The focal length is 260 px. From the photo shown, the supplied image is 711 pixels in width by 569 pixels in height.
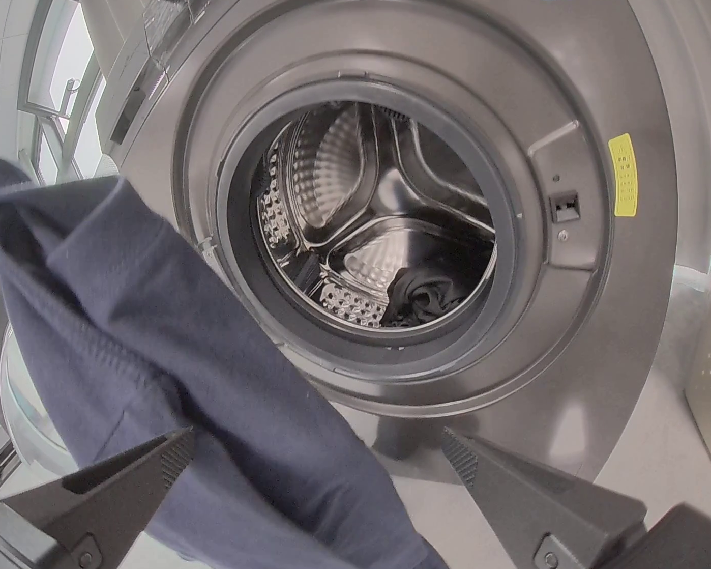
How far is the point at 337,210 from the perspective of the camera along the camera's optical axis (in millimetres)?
550

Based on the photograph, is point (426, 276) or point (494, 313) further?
point (426, 276)

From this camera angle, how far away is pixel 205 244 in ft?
1.038

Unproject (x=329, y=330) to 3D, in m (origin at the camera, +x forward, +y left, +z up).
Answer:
(0.381, 0.037, -0.067)

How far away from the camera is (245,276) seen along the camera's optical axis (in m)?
0.322

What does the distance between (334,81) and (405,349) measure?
11.31 inches

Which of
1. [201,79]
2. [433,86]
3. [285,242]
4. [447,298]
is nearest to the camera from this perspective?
[433,86]

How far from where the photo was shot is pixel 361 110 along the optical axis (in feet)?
1.426

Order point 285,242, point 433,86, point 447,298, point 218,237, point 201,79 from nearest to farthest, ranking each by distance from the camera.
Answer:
point 433,86 → point 201,79 → point 218,237 → point 447,298 → point 285,242

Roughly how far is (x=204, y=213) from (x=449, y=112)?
0.285 meters

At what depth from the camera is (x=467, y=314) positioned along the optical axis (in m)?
0.292

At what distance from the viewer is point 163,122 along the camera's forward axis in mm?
224

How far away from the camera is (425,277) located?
1.164 ft

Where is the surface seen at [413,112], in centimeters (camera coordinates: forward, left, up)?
(16.6, -4.3, 11.9)

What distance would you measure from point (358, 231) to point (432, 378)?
359mm

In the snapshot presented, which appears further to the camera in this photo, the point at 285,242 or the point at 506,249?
the point at 285,242

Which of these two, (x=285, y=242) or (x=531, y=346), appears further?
(x=285, y=242)

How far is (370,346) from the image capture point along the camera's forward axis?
0.358 metres

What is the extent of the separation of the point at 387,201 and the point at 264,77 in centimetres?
34.0

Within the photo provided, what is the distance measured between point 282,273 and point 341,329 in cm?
12.1

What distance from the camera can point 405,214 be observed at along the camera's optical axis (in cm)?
49.9

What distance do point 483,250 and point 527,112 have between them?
0.361 m

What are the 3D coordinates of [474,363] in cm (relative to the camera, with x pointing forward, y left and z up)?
(25.8, -12.4, -7.9)
